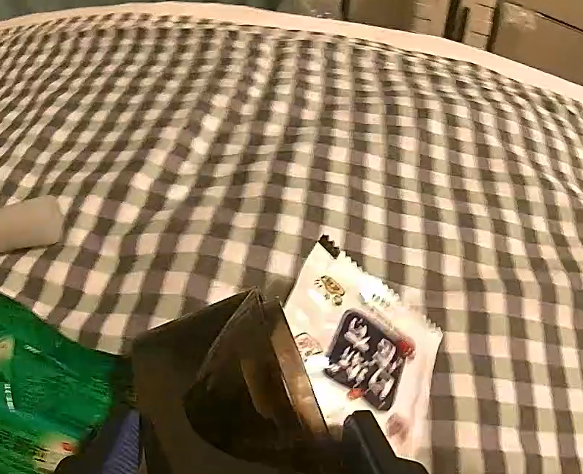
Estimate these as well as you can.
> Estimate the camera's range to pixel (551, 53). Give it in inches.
51.5in or so.
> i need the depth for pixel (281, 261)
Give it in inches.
The depth is 6.9in.
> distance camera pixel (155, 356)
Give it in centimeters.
Maybe 11.7cm.
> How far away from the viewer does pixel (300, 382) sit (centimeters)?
It's about 10.4cm away.
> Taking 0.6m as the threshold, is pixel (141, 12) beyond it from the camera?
no
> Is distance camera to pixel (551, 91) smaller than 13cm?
no
